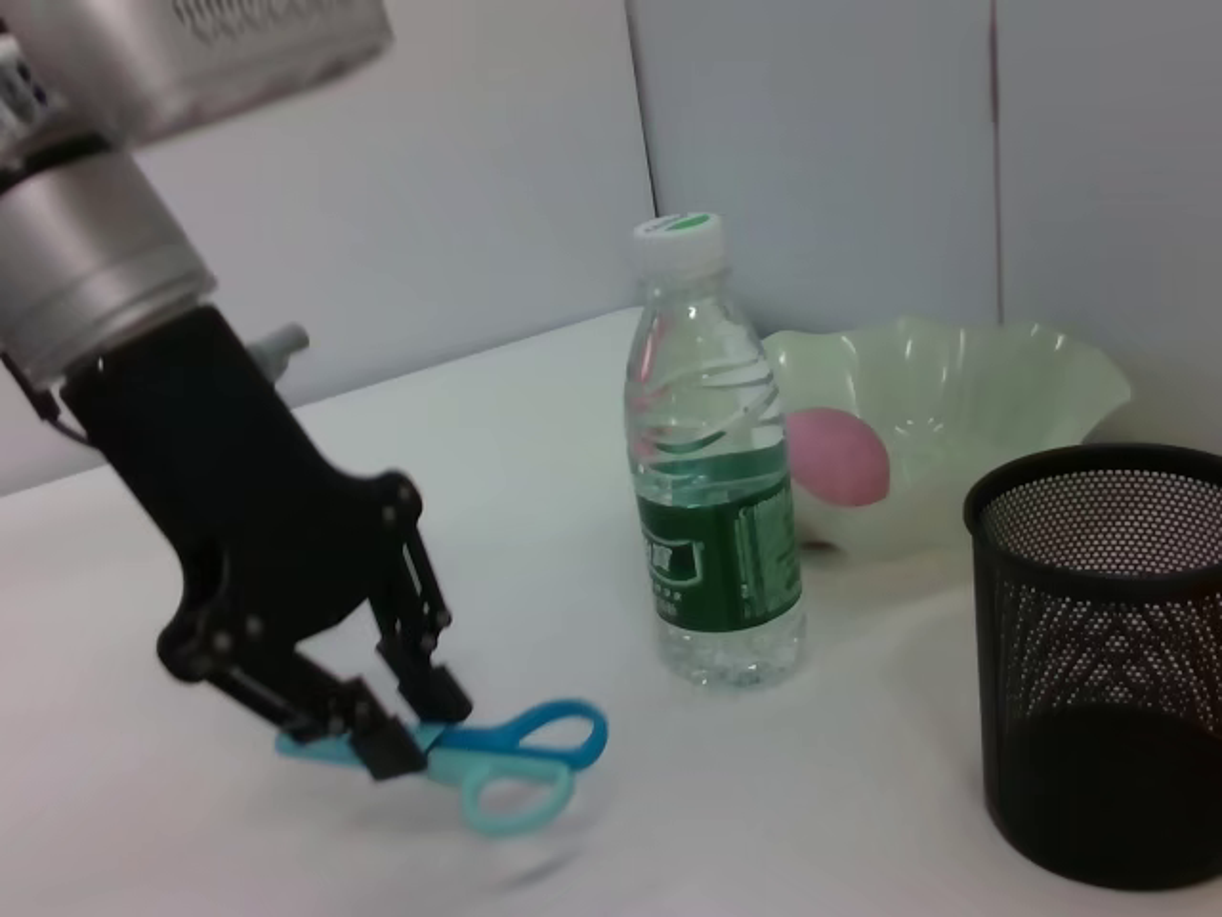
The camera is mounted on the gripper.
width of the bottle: 5.6 centimeters
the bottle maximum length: 17.9 centimeters
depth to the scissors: 37.7 centimeters
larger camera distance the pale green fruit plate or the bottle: the pale green fruit plate
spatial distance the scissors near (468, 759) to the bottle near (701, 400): 14.4 centimeters
